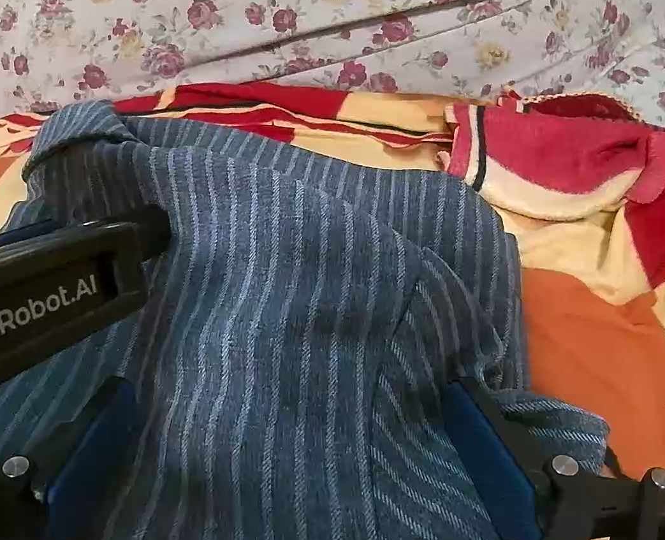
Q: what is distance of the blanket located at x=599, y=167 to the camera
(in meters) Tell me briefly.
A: The estimated depth of the blanket located at x=599, y=167 from the camera is 0.206 m.
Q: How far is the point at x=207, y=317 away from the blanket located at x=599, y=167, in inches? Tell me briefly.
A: The Euclidean distance from the point at x=207, y=317 to the blanket located at x=599, y=167 measures 9.6 in.
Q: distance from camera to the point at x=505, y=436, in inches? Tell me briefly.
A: Looking through the camera, the point at x=505, y=436 is about 3.1 in away.
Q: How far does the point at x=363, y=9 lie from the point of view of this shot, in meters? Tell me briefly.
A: The distance between the lens and the point at x=363, y=9 is 0.250 m.
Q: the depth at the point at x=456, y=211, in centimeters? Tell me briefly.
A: From the viewpoint of this photo, the point at x=456, y=211 is 14.0 cm away.
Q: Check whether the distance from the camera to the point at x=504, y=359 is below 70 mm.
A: nope
